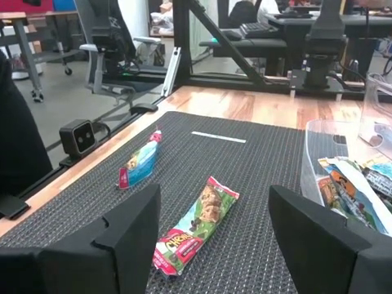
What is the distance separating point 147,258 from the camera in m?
0.09

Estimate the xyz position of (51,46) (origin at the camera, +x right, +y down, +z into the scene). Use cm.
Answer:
(-201.1, -139.5, 365.6)

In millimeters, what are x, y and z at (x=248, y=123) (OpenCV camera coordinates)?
(106, -47, 541)

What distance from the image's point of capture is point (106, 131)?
0.49m

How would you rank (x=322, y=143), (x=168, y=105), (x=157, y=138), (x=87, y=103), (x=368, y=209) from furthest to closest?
(x=87, y=103), (x=168, y=105), (x=157, y=138), (x=322, y=143), (x=368, y=209)

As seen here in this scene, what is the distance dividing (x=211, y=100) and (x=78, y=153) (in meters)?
0.37

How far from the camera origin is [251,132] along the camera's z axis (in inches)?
19.76

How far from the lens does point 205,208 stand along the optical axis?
0.29m

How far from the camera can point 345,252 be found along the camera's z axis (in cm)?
6.3

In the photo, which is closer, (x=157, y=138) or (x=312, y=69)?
(x=157, y=138)

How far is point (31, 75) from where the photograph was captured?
3.15m

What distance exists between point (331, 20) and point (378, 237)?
0.68 m

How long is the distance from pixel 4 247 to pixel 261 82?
2.142 feet

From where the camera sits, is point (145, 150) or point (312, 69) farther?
point (312, 69)

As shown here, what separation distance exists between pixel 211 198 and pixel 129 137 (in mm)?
242

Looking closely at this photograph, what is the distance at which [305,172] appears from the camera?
0.33 m

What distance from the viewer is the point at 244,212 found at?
0.32 metres
